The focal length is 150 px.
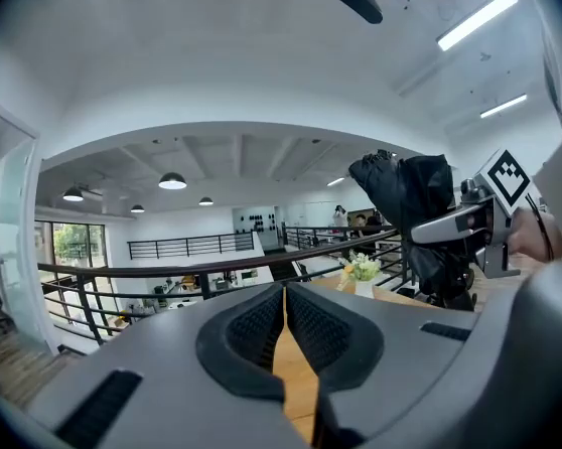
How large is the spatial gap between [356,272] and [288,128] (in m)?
1.30

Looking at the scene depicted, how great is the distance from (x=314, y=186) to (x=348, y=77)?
18.342 feet

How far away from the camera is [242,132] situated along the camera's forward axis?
123.3cm

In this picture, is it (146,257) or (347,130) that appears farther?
(146,257)

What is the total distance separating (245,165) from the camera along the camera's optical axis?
5062mm

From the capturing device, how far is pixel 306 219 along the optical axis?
7.03 m

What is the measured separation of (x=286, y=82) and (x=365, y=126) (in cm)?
101.2

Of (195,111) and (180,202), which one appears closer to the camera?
(195,111)

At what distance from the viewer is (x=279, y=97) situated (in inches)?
44.95

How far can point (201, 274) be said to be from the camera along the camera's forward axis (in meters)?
1.05

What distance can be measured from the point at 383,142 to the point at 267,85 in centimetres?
151.7

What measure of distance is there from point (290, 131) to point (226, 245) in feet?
18.62

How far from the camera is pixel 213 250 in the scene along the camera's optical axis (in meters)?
5.96

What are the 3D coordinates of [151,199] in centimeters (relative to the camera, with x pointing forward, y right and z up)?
(488.1, -512.4, 89.3)

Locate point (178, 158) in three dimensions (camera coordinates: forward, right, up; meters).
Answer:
(3.604, -2.925, 1.844)

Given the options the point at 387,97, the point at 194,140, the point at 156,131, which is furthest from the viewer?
the point at 194,140

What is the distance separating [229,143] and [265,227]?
444.9 cm

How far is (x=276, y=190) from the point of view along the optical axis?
646.3cm

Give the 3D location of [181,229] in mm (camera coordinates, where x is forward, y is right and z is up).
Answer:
(5543, -4022, -237)

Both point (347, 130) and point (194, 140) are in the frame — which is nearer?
point (347, 130)

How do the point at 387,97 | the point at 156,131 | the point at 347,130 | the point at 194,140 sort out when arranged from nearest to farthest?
1. the point at 156,131
2. the point at 347,130
3. the point at 387,97
4. the point at 194,140

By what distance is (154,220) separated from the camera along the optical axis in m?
5.15

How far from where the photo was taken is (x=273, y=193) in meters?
6.43
